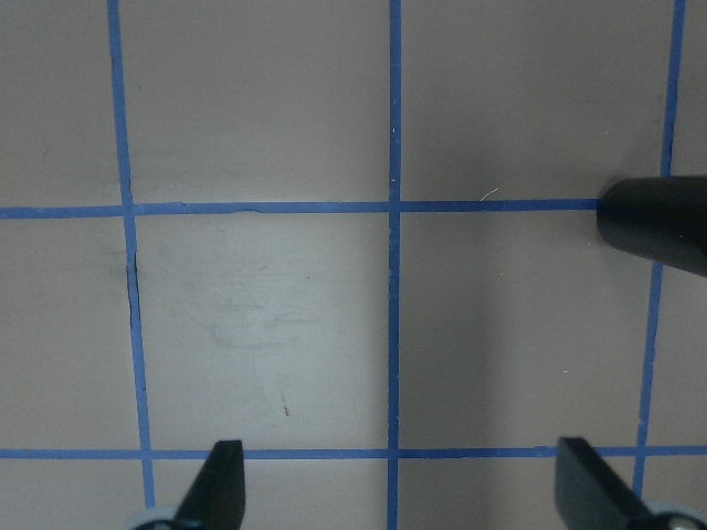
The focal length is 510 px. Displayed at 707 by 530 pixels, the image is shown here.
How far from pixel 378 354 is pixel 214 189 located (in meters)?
0.215

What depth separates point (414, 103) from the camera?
1.473 ft

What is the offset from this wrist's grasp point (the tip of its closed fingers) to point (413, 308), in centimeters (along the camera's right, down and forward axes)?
(4.1, -1.9, 31.7)

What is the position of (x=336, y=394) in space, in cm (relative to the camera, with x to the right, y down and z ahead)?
(-1.9, 12.2, 49.1)

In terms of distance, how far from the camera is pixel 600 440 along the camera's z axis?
496mm

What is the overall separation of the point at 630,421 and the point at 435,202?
28.4cm

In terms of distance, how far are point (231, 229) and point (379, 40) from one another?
8.30 inches

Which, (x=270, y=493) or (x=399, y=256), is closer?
(x=399, y=256)

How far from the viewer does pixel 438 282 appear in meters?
0.473

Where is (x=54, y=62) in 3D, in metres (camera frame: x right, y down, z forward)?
(-0.263, -0.179, 0.445)

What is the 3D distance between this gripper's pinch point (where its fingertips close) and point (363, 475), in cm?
37.3

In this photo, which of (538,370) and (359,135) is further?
(538,370)

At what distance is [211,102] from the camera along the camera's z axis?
0.450 metres

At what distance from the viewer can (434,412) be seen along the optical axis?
0.493m

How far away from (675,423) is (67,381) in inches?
23.06

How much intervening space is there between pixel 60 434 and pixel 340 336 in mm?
291

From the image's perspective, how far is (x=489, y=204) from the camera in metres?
0.462

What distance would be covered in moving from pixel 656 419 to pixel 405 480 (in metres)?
0.249

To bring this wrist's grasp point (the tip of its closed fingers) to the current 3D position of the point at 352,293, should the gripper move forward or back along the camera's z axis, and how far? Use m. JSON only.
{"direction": "forward", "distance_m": 0.315}

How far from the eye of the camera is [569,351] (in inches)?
19.00

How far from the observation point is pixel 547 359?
1.588ft

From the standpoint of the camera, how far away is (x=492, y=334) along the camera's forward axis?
18.92 inches

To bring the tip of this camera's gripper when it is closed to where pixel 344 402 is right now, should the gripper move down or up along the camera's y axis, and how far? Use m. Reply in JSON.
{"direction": "down", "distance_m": 0.073}

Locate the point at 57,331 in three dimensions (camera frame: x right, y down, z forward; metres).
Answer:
(-0.281, 0.061, 0.482)
